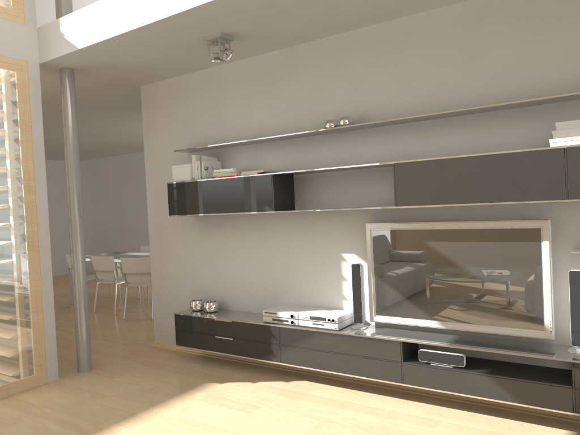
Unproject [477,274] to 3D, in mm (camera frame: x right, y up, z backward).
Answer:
(1225, -376, -3288)

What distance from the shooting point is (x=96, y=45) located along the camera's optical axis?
3.85 meters

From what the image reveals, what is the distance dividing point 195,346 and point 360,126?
95.3 inches

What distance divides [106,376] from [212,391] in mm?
1079

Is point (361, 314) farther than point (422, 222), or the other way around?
point (361, 314)

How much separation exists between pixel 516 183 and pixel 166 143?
10.9 ft

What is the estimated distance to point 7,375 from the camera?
3.98m

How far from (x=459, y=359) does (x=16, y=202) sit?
356 centimetres

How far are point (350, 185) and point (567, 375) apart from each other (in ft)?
6.22

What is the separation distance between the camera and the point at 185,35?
147 inches

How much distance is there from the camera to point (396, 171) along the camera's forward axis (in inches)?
132

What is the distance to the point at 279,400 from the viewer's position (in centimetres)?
362

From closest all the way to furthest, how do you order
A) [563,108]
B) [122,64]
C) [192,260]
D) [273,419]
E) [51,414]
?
[563,108], [273,419], [51,414], [122,64], [192,260]

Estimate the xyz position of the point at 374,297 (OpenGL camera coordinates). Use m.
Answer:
(0.63, -0.59, -3.71)

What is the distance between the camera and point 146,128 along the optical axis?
5.16m

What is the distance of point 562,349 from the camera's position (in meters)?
3.02

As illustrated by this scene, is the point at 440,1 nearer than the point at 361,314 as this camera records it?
Yes

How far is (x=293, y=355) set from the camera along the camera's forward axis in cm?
389

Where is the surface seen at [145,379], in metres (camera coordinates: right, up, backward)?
(-1.21, -1.36, -4.21)

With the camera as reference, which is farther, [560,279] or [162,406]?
[162,406]

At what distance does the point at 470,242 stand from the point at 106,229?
33.1 ft

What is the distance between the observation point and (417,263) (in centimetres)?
351

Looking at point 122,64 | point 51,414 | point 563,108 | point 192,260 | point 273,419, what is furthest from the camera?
point 192,260
